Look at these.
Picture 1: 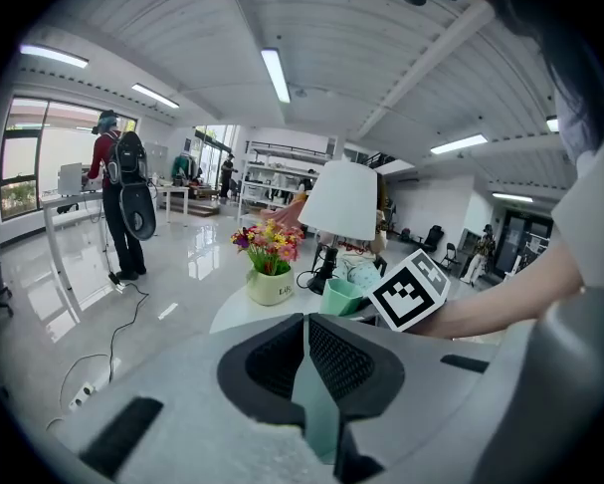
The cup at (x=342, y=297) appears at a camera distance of 0.23m.
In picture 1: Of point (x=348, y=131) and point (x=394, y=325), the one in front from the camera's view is point (x=394, y=325).
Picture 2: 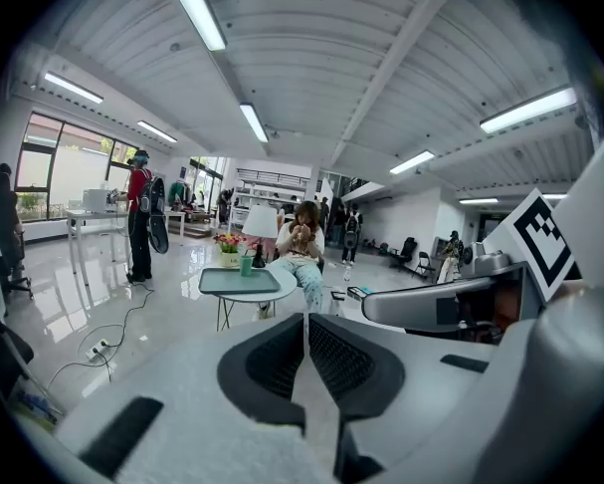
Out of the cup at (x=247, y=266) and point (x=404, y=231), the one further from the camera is point (x=404, y=231).
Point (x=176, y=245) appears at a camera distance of 2.83m.
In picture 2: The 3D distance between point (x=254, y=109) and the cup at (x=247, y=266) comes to 2.40m.
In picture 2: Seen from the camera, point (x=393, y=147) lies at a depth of 2.55m.
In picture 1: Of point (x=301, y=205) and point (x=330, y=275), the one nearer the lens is point (x=330, y=275).
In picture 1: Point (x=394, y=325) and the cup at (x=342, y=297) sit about 0.09m from each other.
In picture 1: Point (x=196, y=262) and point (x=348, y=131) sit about 4.18m from each other.
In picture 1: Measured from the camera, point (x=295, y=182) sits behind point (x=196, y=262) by 1.82m.
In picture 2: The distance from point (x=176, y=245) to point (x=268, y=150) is 3.34m.
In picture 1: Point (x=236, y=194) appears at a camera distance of 4.32m.
